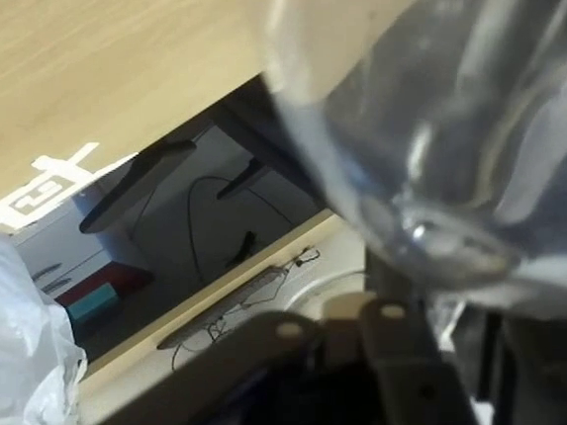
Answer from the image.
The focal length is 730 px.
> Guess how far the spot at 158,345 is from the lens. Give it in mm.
1632 mm
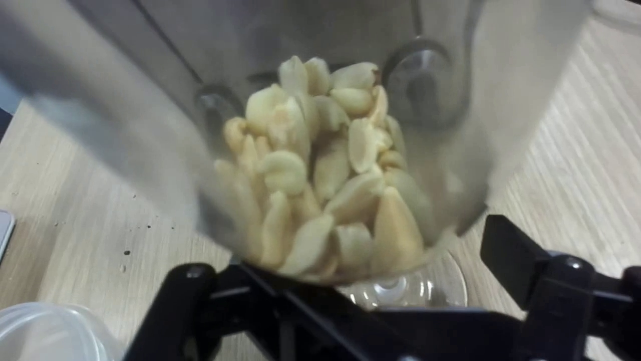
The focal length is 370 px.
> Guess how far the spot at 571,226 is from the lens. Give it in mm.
190 mm
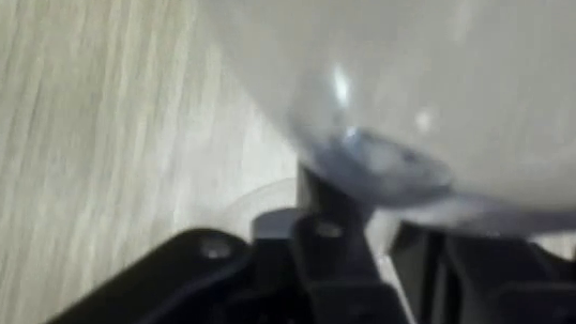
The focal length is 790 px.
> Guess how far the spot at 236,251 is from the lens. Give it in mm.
121 mm
